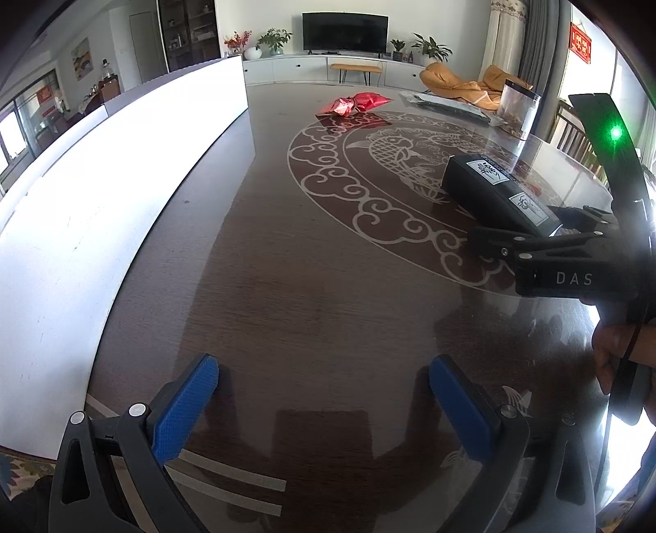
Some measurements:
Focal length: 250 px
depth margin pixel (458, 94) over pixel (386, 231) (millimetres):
1068
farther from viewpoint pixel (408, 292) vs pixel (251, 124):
pixel (251, 124)
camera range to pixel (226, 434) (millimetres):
97
